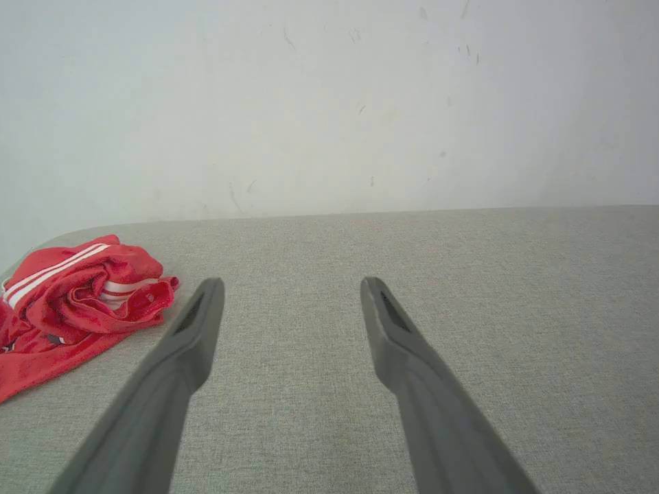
Question: In terms of depth, which comes first from the camera: the point at [267, 386] or the point at [316, 202]?
Answer: The point at [267, 386].

Question: In terms of depth, which comes first from the camera: the point at [34, 409] or the point at [177, 344]?
Answer: The point at [177, 344].

Question: In terms of depth, which comes first from the camera: the point at [20, 124] or the point at [477, 305]?
Answer: The point at [477, 305].

Question: What distance is the point at [252, 443] from the camera at in cm?
Answer: Roughly 21.2 cm.

Question: What is the true 3D distance from the point at [316, 202] to the point at [267, 386] in cm?
Answer: Roughly 46.2 cm.

